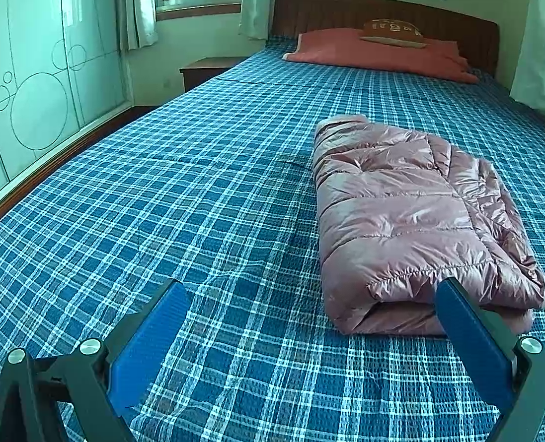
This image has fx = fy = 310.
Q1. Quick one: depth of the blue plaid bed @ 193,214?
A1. 44.1 centimeters

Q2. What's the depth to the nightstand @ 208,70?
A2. 174.0 centimeters

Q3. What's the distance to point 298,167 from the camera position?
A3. 53.8 centimeters

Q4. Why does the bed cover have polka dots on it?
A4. The bed cover doesn't have polka dots; it has a plaid pattern.

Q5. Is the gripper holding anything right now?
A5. No, nothing

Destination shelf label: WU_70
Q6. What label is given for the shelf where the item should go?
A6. WU_70

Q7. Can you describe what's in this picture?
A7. An open gripper with blue pads reaches over a bed with a blue plaid cover, where a shiny pinkish quilted item lies folded in front of pillows and a wooden headboard.

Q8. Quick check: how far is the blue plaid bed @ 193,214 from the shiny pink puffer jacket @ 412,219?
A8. 30.0 centimeters

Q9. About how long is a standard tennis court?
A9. About 23.8 meters

